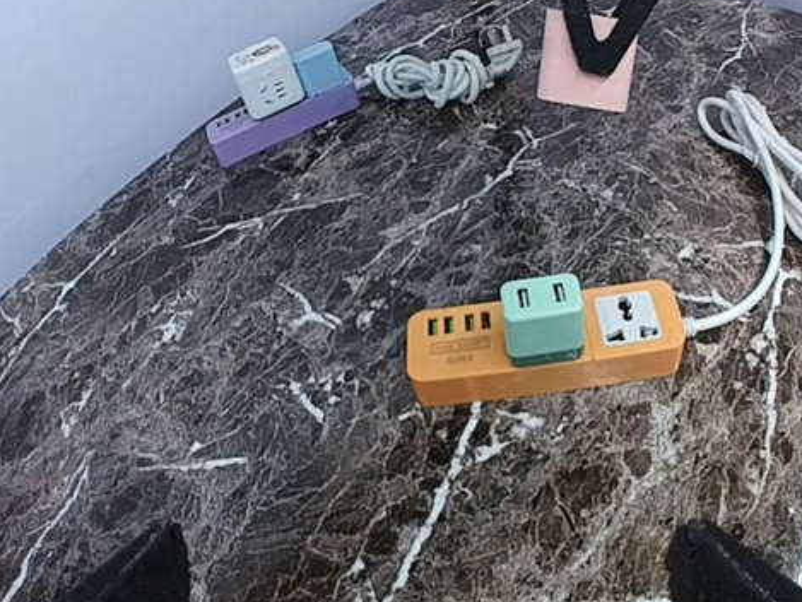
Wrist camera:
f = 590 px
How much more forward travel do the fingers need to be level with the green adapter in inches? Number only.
7.2

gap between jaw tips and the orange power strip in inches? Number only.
9.1

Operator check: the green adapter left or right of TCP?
right

